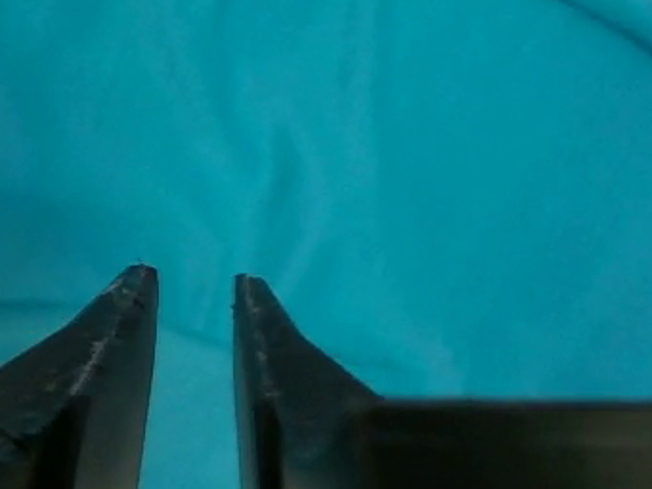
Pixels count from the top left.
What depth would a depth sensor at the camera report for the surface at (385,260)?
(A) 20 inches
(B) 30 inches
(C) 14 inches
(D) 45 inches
(C)
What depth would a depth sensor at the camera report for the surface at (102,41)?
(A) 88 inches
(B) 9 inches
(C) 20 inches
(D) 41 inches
(B)
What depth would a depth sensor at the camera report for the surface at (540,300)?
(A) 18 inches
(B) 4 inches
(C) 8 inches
(A)
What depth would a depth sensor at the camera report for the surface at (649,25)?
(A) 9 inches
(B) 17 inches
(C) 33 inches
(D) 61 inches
(B)
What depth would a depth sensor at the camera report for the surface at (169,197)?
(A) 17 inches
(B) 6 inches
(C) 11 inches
(C)
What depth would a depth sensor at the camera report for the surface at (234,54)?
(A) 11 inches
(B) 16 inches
(A)
